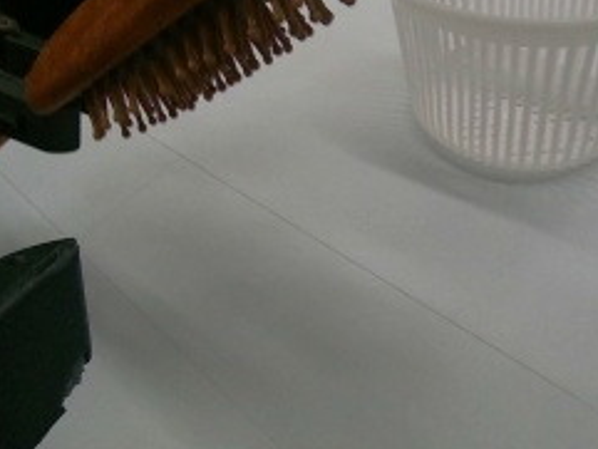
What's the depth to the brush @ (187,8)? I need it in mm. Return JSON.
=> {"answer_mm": 129}
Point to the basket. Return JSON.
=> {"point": [537, 50]}
